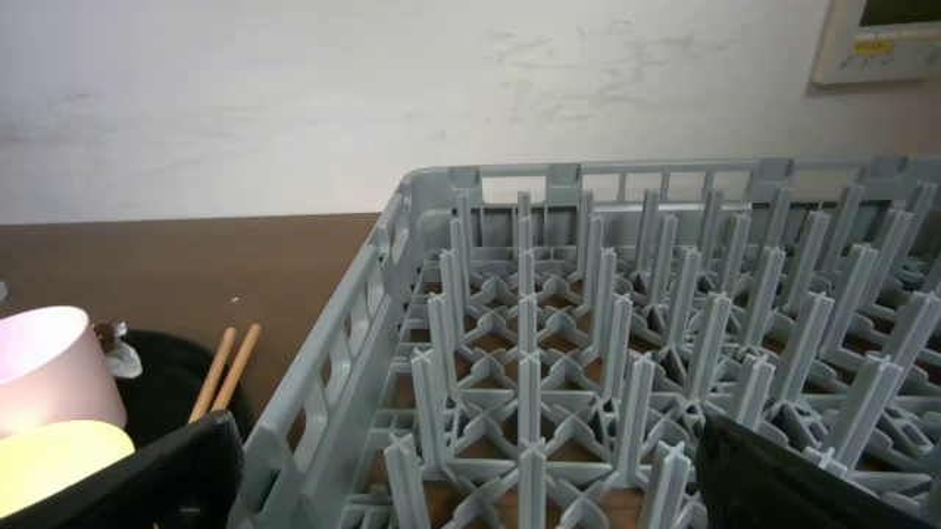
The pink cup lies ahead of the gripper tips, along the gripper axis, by 14.2 centimetres.
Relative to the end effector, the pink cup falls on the left.
